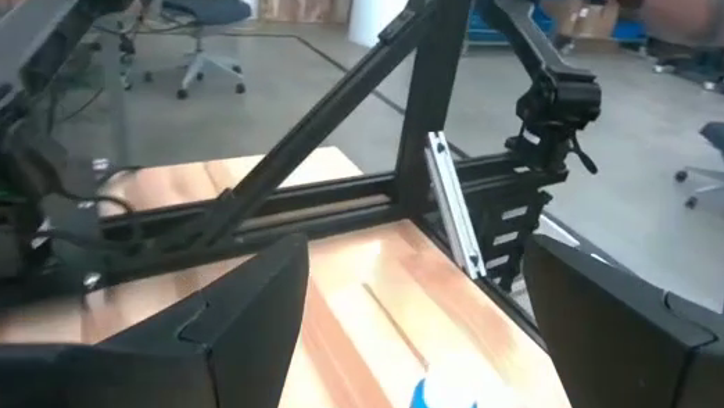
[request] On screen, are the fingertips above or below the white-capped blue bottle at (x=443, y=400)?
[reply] above
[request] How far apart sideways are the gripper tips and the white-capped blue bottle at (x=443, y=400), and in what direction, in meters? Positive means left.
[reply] -0.019
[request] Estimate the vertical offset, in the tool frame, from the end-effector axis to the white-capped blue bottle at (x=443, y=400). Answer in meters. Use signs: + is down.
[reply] 0.122
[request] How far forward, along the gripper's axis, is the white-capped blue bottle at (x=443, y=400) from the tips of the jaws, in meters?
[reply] 0.071
